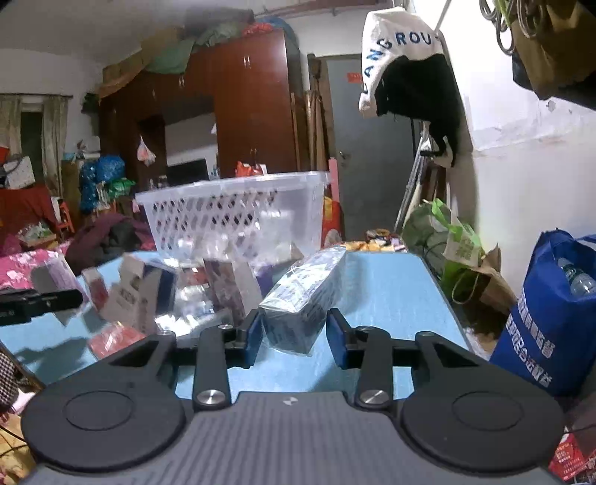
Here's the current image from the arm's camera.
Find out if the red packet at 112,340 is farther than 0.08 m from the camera Yes
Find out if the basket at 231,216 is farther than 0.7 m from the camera No
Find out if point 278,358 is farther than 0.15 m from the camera Yes
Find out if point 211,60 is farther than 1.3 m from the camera Yes
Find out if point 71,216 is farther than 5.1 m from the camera No
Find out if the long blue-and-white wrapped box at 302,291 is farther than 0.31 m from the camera No
